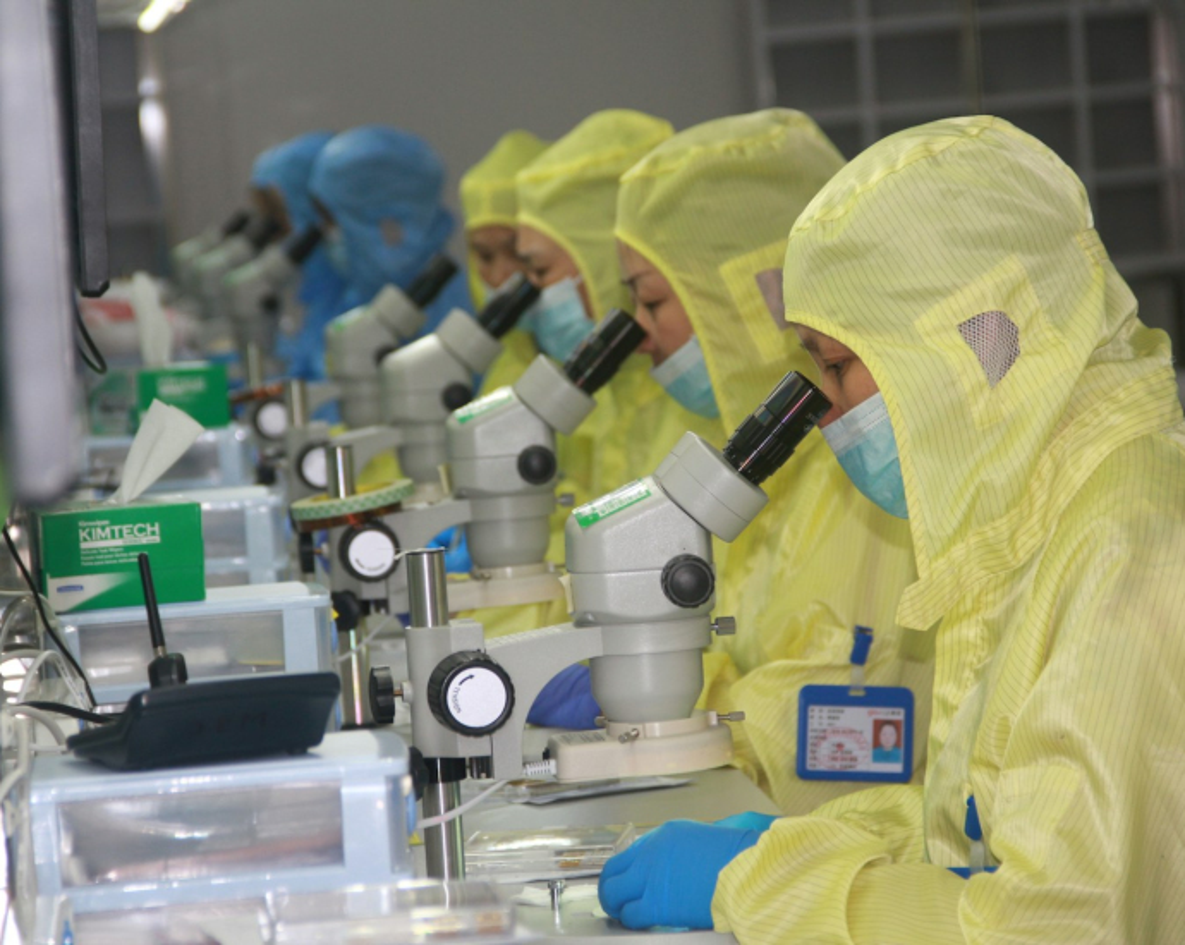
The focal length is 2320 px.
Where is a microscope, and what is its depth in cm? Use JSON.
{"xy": [607, 631], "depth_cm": 163.8}
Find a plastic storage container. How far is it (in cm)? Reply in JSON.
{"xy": [222, 825], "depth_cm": 131.7}
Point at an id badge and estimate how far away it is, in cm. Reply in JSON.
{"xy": [856, 734], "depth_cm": 199.3}
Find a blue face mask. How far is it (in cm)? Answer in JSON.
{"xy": [869, 454], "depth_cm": 169.2}
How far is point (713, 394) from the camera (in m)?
2.348
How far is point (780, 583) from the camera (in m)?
2.208
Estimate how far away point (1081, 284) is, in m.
1.599
